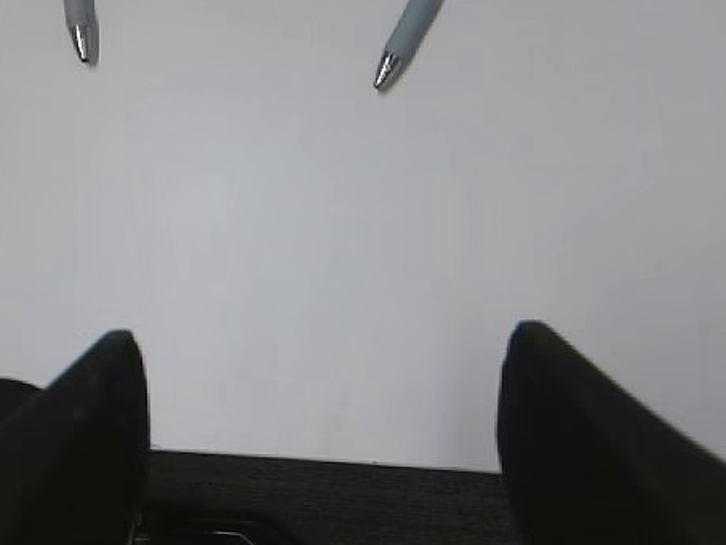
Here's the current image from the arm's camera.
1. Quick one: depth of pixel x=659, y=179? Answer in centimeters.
Approx. 33.0 centimeters.
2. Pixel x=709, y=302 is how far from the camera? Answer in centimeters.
Approx. 31.8 centimeters.
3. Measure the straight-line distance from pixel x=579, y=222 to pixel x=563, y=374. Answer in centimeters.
Approx. 23.7 centimeters.
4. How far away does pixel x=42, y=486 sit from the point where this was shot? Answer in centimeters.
Approx. 8.2 centimeters.
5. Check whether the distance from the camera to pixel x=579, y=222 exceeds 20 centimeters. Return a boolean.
True
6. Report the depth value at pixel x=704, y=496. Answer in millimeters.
Approx. 78 millimeters.
